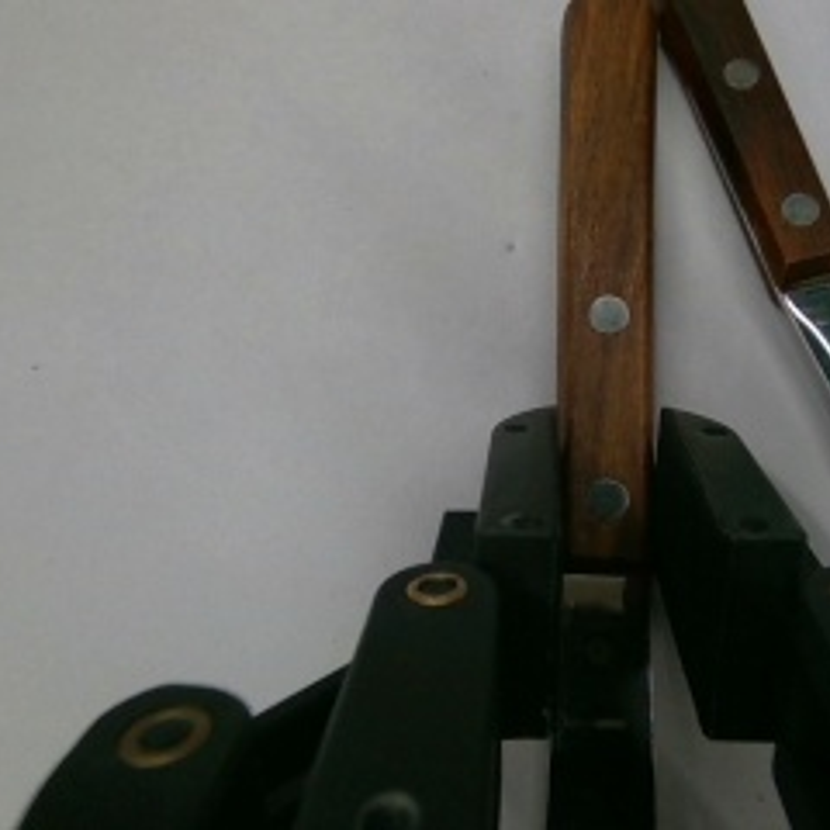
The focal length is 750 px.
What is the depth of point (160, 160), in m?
0.128
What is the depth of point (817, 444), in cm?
11.3
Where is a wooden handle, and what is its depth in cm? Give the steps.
Position in the image: (748, 150)
Edges: (712, 155), (794, 119)
Size in the image = sqrt((794 - 712)**2 + (155 - 119)**2) = 90 px
Actual size ~ 1.4 cm
Depth = focal length * actual size / size in the image = 750 * 1.4 / 90 = 11.7 cm
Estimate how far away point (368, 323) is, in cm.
11.9
